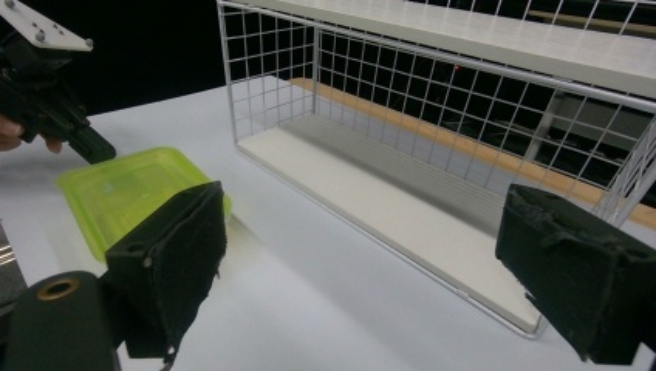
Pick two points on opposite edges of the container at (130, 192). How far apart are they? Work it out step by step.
True size ≈ 12.0 cm
Opposite edges: (78, 222), (174, 148)
Apparent size = √((174 − 78)² + (222 − 148)²) = 121 px
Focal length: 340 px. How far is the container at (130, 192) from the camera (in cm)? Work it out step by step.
Distance from the camera = focal length × true size / apparent size = 340 × 12.0 / 121 = 33.7 cm
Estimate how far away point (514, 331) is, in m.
0.265
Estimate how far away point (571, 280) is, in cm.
6.8
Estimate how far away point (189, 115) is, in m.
0.555
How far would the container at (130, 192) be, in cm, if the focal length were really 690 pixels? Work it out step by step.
Distance from the camera = focal length × true size / apparent size = 690 × 12.0 / 121 = 68.4 cm
